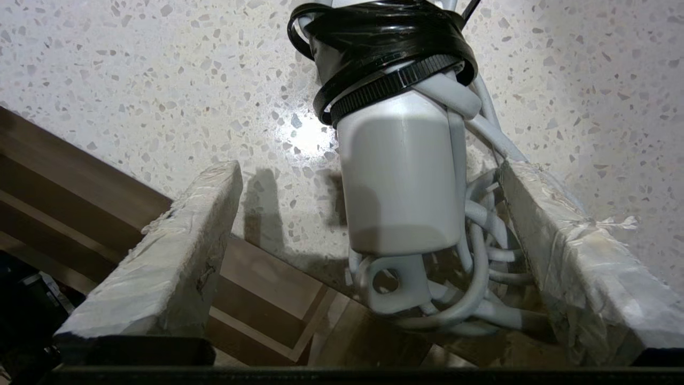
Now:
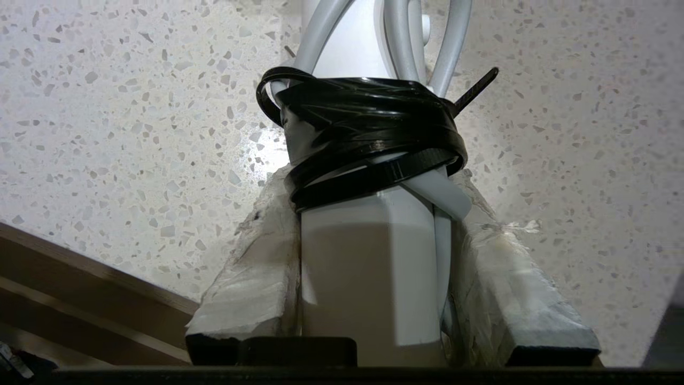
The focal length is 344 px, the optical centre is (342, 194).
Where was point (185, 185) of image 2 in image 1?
[248, 126]
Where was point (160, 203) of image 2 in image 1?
[222, 141]
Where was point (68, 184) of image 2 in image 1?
[138, 115]
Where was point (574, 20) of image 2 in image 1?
out of view
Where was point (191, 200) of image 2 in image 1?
[252, 140]
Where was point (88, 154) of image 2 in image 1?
[159, 87]
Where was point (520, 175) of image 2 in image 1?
[596, 145]
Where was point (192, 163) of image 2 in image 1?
[257, 104]
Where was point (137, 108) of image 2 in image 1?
[208, 44]
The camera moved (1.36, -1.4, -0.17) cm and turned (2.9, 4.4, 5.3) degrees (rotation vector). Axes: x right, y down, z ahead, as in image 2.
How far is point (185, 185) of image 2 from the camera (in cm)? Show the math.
Same point in image 1: (248, 126)
Lens distortion: small
With the camera's turn undone = (248, 126) rotated by (-2.9, -4.4, -5.3) degrees = (215, 153)
Shift in y = 153 − 185 = -32 px
Pixels from centre = 153 − 194 = -41 px
Depth = (focal length × move down − pixels from centre × move ahead) ÷ shift = (344 × (-1.4) − (-41) × (-0.17)) ÷ (-32) = (-481.6 − 6.97) ÷ (-32) = -488.57 ÷ (-32) = 15.3 cm
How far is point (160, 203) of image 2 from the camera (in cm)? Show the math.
Same point in image 1: (222, 141)
Lens distortion: small
With the camera's turn undone = (222, 141) rotated by (-2.9, -4.4, -5.3) degrees = (189, 170)
Shift in y = 170 − 203 = -33 px
Pixels from centre = 170 − 194 = -24 px
Depth = (focal length × move down − pixels from centre × move ahead) ÷ shift = (344 × (-1.4) − (-24) × (-0.17)) ÷ (-33) = (-481.6 − 4.08) ÷ (-33) = -485.68 ÷ (-33) = 14.7 cm
